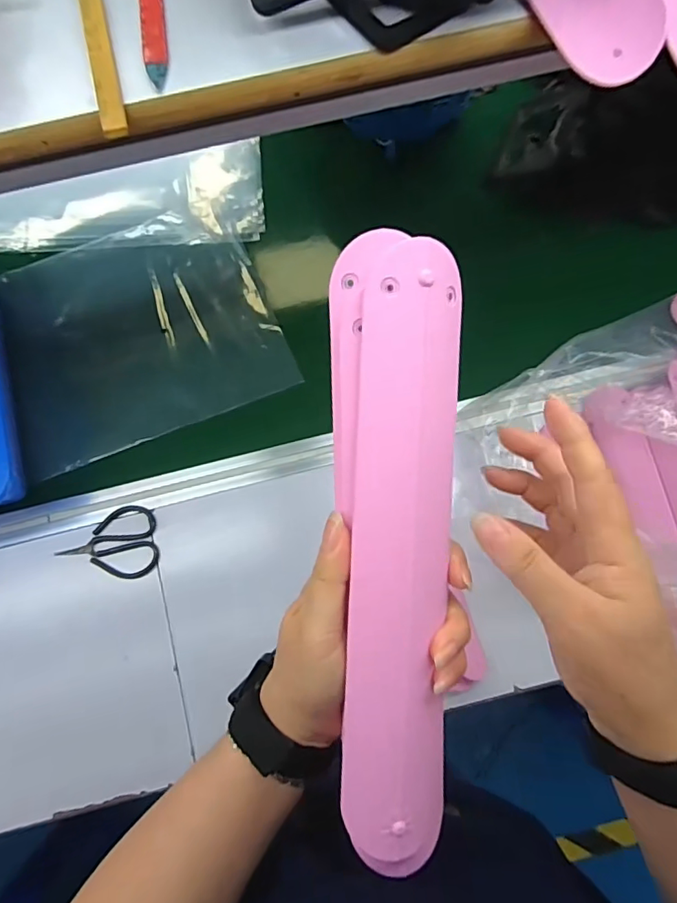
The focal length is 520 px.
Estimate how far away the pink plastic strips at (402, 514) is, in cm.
26.0
